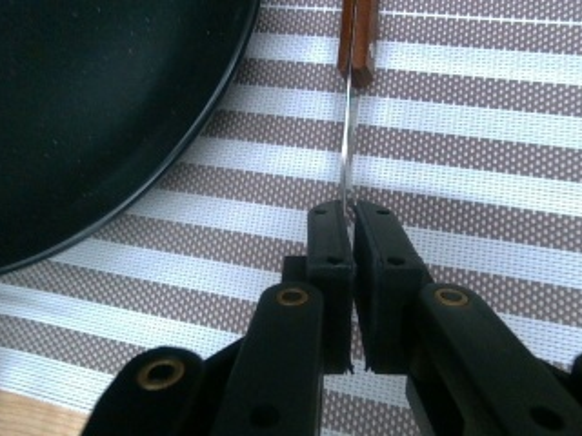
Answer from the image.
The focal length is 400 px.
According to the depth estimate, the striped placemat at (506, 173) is 12.7cm from the camera.
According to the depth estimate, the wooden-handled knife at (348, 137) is 14.0cm from the camera.
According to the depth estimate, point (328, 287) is 7.7cm from the camera.
